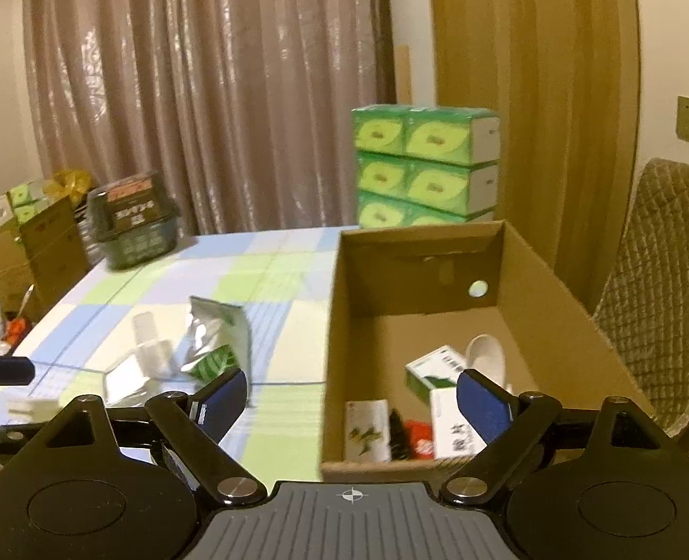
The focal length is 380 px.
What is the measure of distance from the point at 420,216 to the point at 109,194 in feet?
1.94

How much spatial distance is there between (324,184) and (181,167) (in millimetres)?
629

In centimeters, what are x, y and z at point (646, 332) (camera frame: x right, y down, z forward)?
(61.2, 10.7, 61.7)

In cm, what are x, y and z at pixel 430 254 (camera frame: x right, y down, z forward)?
(10.6, -3.2, 47.6)

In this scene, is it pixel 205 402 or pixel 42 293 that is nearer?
pixel 205 402

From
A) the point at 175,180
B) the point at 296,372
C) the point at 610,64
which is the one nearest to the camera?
the point at 296,372

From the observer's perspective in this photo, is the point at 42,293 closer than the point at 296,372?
No

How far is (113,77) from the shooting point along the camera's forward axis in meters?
1.36

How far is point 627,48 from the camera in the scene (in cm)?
58.0

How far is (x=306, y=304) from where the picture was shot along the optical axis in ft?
1.88

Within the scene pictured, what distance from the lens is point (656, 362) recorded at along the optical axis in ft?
1.87

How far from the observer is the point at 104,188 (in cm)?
66.4

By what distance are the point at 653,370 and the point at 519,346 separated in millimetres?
434

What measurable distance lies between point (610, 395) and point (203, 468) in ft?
0.94

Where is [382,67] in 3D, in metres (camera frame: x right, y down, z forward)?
(0.147, -0.829, 1.362)

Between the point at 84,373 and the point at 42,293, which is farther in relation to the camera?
the point at 42,293

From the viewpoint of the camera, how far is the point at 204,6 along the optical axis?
124.8cm

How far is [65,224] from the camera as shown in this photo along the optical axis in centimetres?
123.3

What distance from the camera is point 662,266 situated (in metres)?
0.58

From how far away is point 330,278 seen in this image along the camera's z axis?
2.077 ft

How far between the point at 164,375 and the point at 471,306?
0.42 m

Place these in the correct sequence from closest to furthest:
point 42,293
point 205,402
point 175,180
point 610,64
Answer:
point 205,402
point 610,64
point 42,293
point 175,180

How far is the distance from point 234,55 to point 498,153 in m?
1.24
